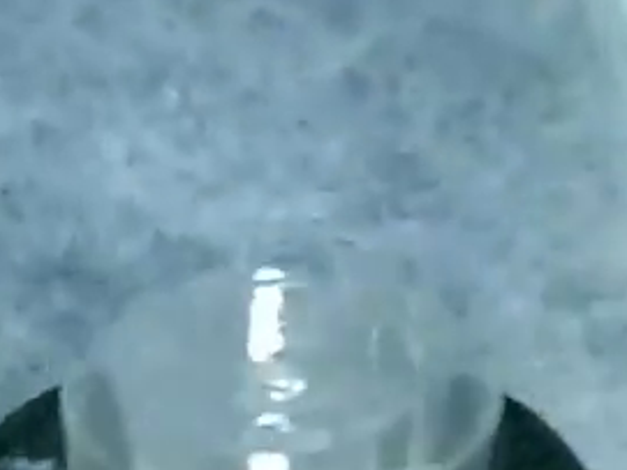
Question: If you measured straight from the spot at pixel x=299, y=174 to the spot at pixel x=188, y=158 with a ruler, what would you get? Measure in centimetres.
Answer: 1.2

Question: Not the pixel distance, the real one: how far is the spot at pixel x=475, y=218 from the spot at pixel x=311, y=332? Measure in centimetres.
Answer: 2.2

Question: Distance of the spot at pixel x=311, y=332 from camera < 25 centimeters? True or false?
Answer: true

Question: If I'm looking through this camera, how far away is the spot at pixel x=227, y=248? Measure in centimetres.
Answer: 11.6

